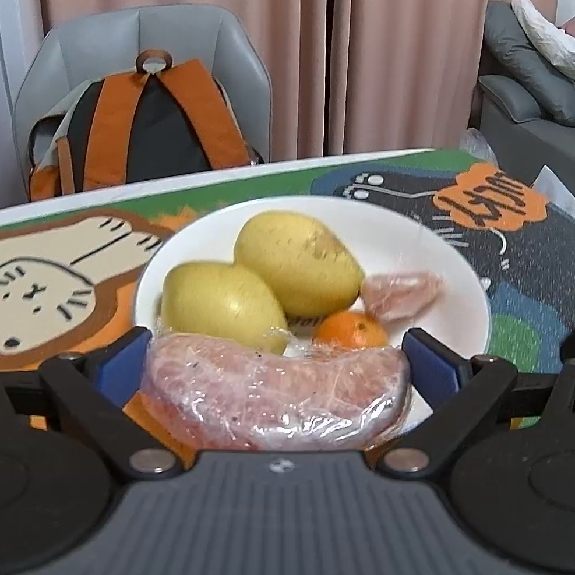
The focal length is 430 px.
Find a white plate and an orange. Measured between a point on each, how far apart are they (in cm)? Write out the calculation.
White plate: pixel (386, 240), depth ≈ 30.5 cm
Orange: pixel (347, 330), depth ≈ 21.3 cm
Difference in the image plane ≈ 6.0 cm
Depth difference = 30.5 - 21.3 = 9.2 cm
Total distance = √(difference in the image plane² + depth difference²) = √(6.0² + 9.2²) = 11.0 cm
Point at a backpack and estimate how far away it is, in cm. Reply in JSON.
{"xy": [137, 124], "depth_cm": 63.7}
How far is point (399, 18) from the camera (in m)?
1.523
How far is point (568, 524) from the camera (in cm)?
3.9
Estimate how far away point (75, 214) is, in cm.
38.5
